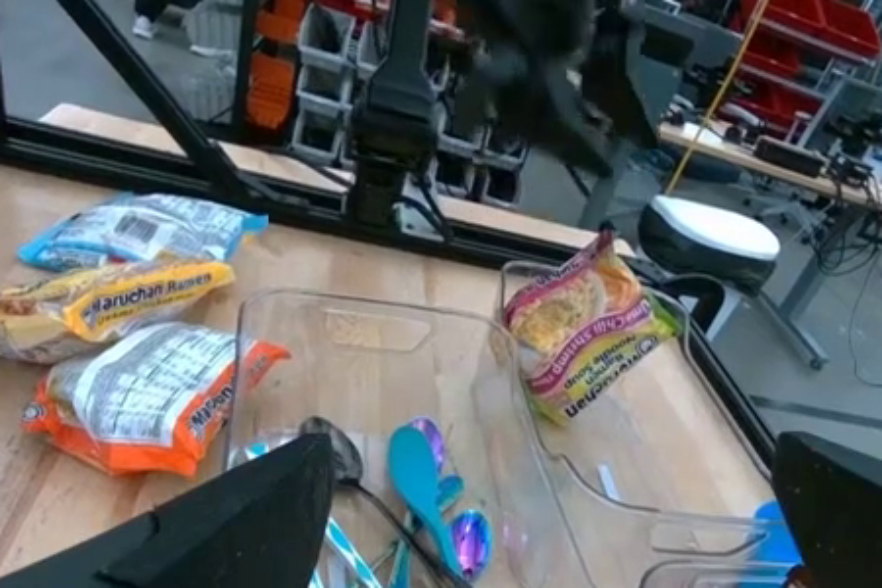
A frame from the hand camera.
**Question:** By how much, and which way, is the ramen packet at (x=585, y=328) off to the side of the gripper?
**Answer:** right 0.061 meters

**Question:** how far till the fingertips are even with the ramen packet at (x=585, y=328)
**Answer:** approx. 0.367 meters

